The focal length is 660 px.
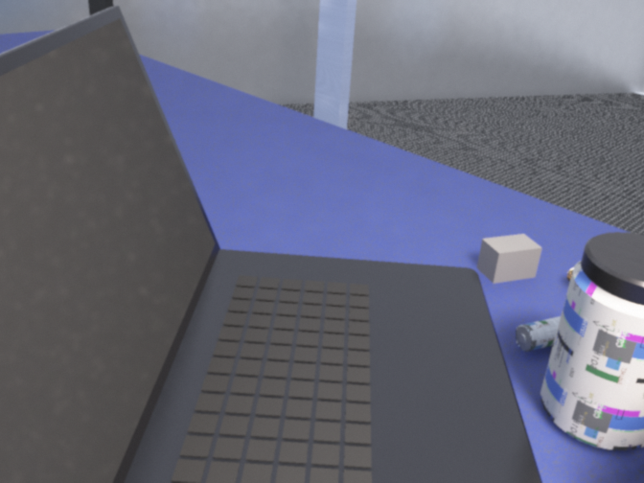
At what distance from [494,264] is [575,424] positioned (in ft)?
0.67

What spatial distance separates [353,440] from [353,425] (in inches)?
0.52

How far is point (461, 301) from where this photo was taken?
1.814 ft

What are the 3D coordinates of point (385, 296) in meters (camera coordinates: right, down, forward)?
(0.054, 0.046, 0.553)

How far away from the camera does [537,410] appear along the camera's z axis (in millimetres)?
454

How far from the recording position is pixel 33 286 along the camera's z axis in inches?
13.09

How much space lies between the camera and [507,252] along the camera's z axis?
59.5 cm

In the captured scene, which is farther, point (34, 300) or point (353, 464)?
point (353, 464)

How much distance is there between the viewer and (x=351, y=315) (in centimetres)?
52.3

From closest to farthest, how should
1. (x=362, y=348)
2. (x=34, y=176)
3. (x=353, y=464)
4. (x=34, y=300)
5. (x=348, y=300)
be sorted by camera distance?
(x=34, y=300) < (x=34, y=176) < (x=353, y=464) < (x=362, y=348) < (x=348, y=300)

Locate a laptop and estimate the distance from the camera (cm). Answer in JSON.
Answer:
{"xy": [168, 322], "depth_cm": 46.9}

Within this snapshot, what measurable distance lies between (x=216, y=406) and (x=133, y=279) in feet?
0.32

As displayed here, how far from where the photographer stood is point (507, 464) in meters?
0.39

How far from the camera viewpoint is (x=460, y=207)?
0.76 metres

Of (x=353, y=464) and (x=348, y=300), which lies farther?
(x=348, y=300)

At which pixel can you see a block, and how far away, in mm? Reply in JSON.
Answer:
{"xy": [509, 258], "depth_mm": 599}

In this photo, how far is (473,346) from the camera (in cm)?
49.7

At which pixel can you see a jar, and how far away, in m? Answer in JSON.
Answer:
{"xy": [623, 339], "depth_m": 0.381}

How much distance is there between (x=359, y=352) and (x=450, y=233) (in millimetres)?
256

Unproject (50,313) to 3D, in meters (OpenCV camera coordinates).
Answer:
(-0.136, 0.036, 0.341)
